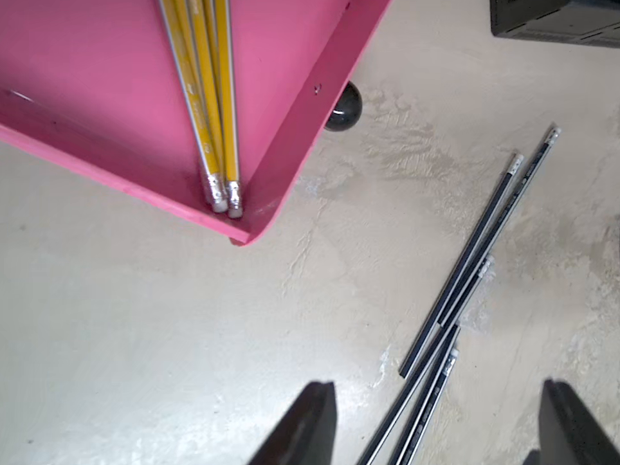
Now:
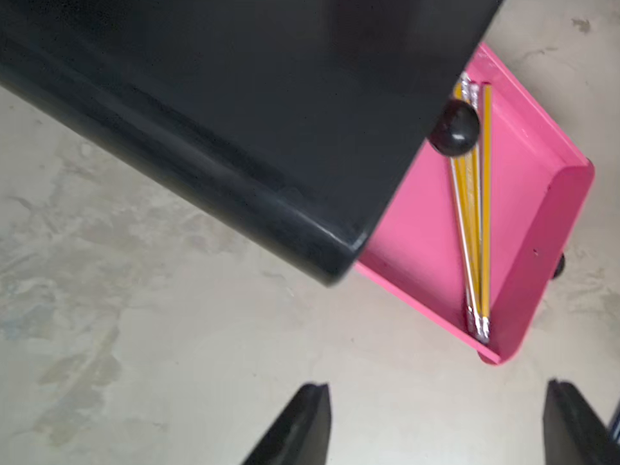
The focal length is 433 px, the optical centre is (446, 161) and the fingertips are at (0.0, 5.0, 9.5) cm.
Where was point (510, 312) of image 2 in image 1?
[275, 175]
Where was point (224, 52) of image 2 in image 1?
out of view
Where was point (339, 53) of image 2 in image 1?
out of view
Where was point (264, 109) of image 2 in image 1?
out of view
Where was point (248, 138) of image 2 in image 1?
out of view
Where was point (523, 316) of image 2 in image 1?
[286, 176]
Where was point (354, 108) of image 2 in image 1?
out of view
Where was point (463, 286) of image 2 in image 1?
[193, 140]
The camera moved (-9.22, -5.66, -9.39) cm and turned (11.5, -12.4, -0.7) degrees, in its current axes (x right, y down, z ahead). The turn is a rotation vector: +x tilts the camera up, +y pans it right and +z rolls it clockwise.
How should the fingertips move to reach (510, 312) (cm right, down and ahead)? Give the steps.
Match in image 1: (275, 175)
Lens distortion: small
Without the rotation = (275, 175) rotated by (-11.5, 12.4, 0.7) degrees = (373, 259)
Parallax in x = 373 - 510 = -137 px
Pixels from centre = 373 - 446 = -73 px
Depth = (focal length * move right - pixels from centre * move ahead) / parallax = (433 * (-9.22) - (-73) * (-9.39)) / (-137) = (-3992.26 - 685.47) / (-137) = -4677.73 / (-137) = 34.1 cm
Right of the camera ≈ 5.1 cm
Down from the camera ≈ 11.2 cm
Offset = (right, down, depth) - fingertips = (5.1, 11.2, 34.1) - (0.0, 5.0, 9.5) = (5.1, 6.2, 24.6) cm
Would the fingertips close on that exact spot? no
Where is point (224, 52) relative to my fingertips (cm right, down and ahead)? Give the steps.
Match in image 1: out of view, so can't triangulate
Depth by eye ≈ 17.6 cm
Right of the camera ≈ -9.0 cm
Down from the camera ≈ -4.2 cm
Offset = (right, down, depth) - fingertips = (-9.0, -4.2, 17.6) - (0.0, 5.0, 9.5) = (-9.0, -9.2, 8.1) cm
Would the fingertips close on that exact spot? no
